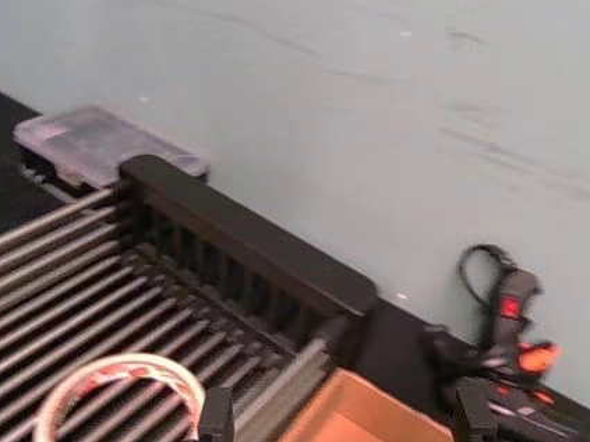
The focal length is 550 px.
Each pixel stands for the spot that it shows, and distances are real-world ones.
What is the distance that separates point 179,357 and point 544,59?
11.56 inches

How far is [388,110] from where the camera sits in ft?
1.223

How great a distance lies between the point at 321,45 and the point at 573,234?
0.209 m

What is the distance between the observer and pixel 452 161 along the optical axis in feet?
1.178

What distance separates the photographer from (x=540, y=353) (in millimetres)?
343

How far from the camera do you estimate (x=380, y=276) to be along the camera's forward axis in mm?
443

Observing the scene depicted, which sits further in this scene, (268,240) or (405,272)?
(405,272)

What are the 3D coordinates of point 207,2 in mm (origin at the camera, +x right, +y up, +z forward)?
(-67, 169, 432)

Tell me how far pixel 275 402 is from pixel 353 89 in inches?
8.51

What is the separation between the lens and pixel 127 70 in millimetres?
527

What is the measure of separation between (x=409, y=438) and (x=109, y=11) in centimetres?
43.7

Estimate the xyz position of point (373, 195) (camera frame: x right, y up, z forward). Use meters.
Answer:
(0.059, 0.019, 0.413)

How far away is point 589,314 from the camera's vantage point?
1.132ft

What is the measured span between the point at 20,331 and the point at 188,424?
134 mm

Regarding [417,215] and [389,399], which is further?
[417,215]

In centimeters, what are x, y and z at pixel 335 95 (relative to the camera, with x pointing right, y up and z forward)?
(2.9, 9.0, 39.5)

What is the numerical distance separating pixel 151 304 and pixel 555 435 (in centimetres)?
29.0

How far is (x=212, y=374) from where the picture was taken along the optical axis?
0.358m

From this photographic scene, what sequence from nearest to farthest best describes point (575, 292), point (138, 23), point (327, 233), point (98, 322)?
1. point (575, 292)
2. point (98, 322)
3. point (327, 233)
4. point (138, 23)

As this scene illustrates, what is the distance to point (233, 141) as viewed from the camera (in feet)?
1.572

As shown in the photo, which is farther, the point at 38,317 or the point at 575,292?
the point at 38,317

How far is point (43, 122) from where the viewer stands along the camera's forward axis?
1.726 feet

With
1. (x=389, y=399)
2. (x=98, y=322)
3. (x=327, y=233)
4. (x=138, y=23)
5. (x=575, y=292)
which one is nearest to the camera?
(x=389, y=399)
